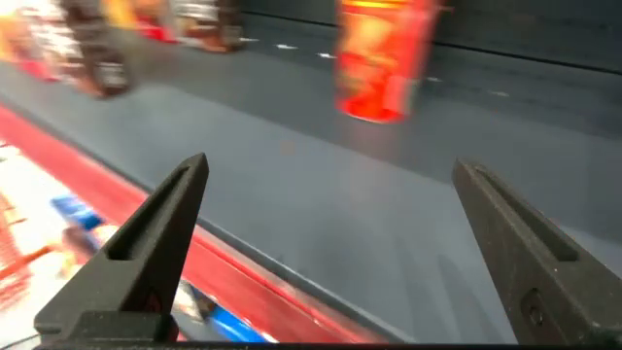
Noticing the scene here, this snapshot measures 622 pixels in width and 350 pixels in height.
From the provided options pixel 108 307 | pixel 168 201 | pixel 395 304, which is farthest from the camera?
pixel 395 304

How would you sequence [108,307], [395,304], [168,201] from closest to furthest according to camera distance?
[108,307]
[168,201]
[395,304]

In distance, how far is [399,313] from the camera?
0.18 meters

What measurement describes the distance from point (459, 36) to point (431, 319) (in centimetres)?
40.6

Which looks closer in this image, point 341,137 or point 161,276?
point 161,276

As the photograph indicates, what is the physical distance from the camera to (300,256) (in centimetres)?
21.0

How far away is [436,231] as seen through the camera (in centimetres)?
21.8

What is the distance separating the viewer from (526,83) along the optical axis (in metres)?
0.40

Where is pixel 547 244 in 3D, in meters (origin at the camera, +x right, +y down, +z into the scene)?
(0.062, 0.019, 0.083)

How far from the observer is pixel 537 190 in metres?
0.24

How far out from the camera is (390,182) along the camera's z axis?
0.25 m

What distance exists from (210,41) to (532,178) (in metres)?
0.46

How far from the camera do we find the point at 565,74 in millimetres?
403

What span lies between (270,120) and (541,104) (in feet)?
1.00

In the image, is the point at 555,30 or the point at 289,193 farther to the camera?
the point at 555,30

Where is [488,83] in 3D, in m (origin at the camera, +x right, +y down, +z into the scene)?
(0.217, -0.111, 0.385)

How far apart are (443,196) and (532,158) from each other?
0.10 metres

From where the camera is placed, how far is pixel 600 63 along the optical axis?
0.39 metres

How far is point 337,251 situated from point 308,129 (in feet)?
0.46

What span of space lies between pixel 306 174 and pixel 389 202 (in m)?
0.07

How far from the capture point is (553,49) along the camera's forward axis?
400mm

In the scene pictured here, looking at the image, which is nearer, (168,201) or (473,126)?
(168,201)

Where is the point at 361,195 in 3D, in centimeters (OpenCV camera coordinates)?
(3.9, 1.7, 24.6)
